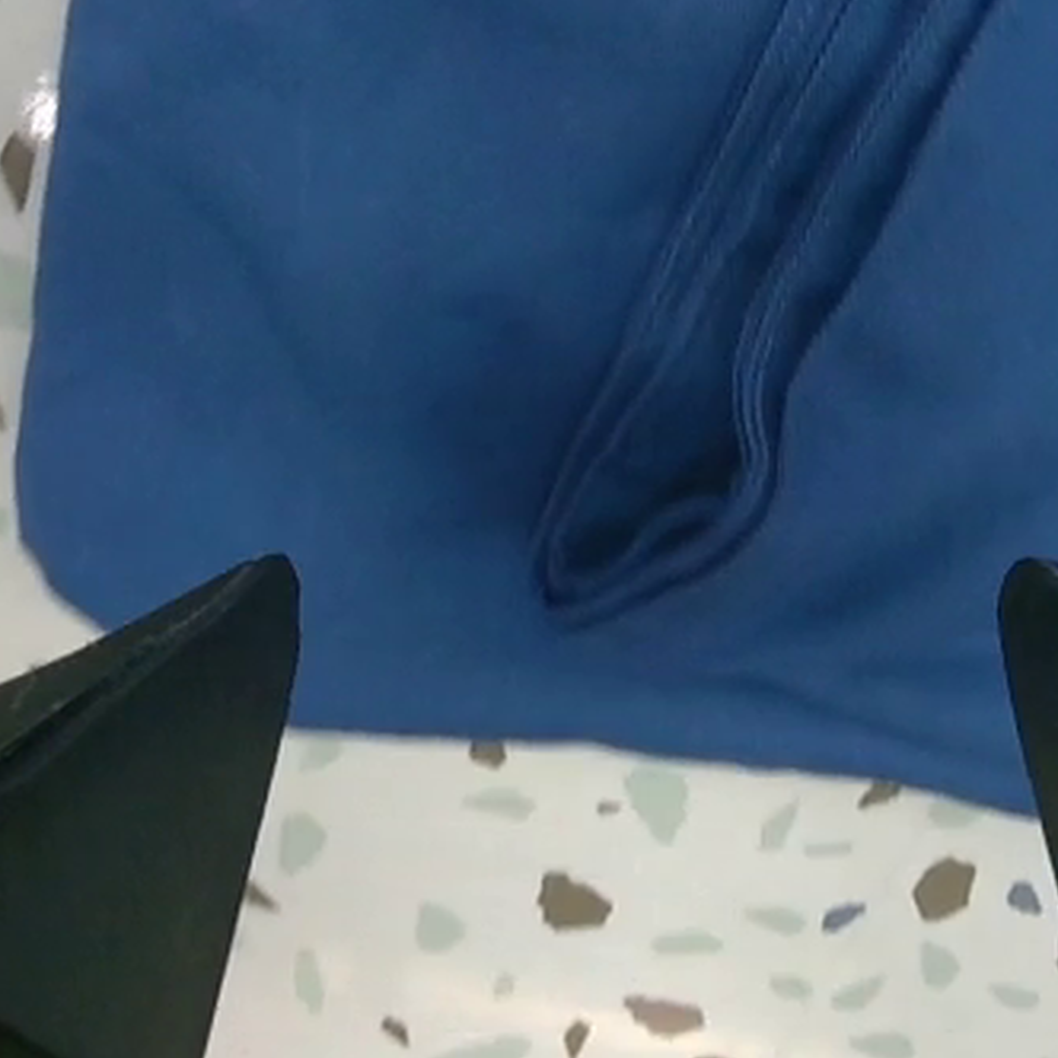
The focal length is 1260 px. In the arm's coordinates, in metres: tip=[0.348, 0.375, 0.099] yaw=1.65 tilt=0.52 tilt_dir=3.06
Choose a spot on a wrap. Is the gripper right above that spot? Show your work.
Wrap: pixel (890, 71)
Where the gripper would land: (627, 471)
Gap right in the picture ~ 0.033 m
Gap up in the picture ~ 0.057 m
Picture right, in the arm's axes = (cos(yaw), sin(yaw)) = (cos(1.65), sin(1.65)) = (-0.079, 0.997)
Picture up, in the arm's axes = (-sin(yaw), cos(yaw)) = (-0.997, -0.079)
Move = gap right * picture right + gap up * picture up = 0.033 * (-0.079, 0.997) + 0.057 * (-0.997, -0.079) = (-0.059, 0.028) m
Goal = tip + move = (0.348, 0.375) + (-0.059, 0.028) = (0.289, 0.403) m
Length of the move = sqrt((-0.059)**2 + 0.028**2) = 0.065 m
Lined up (within 0.02 m)? 0.065 >= 0.02, so no
